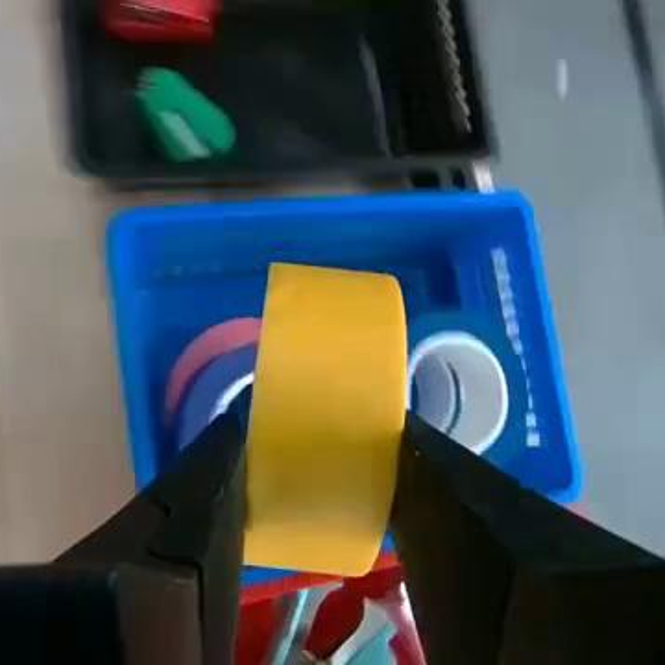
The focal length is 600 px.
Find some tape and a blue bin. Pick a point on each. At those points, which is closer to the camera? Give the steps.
Tape: at (322, 416), depth ~ 9.2 cm
Blue bin: at (503, 316), depth ~ 22.7 cm
Depths: 9.2 < 22.7
Closer to the camera: tape
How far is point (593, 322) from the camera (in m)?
1.022
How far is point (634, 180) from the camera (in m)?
1.102
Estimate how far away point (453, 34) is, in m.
0.236
